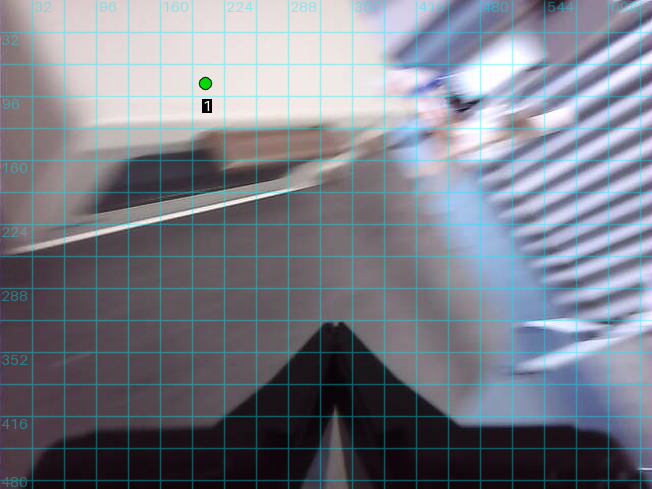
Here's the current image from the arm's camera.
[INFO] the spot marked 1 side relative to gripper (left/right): Left
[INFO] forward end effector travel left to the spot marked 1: 193 millimetres
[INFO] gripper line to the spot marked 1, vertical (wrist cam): Up by 65 millimetres
